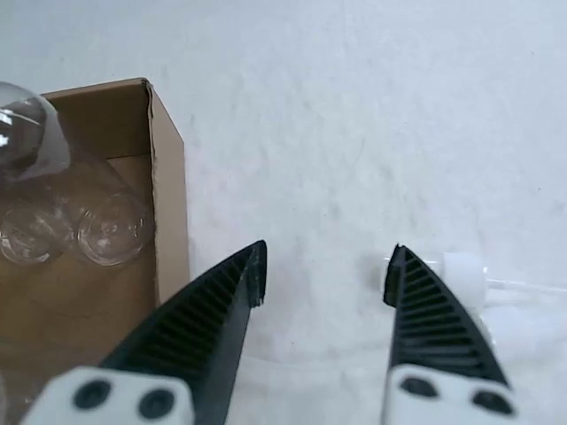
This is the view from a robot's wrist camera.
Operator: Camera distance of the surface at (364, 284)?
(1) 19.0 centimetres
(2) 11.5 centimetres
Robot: (1) 19.0 centimetres
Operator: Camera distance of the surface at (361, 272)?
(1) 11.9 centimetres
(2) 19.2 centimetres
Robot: (2) 19.2 centimetres
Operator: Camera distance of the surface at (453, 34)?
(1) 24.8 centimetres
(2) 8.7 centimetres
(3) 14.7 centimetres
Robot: (1) 24.8 centimetres
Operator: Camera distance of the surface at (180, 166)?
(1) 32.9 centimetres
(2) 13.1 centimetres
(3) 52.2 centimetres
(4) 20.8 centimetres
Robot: (4) 20.8 centimetres
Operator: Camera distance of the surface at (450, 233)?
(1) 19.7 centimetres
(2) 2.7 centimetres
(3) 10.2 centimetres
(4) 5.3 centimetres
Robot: (1) 19.7 centimetres
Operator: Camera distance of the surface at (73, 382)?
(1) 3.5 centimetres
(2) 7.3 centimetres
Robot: (2) 7.3 centimetres
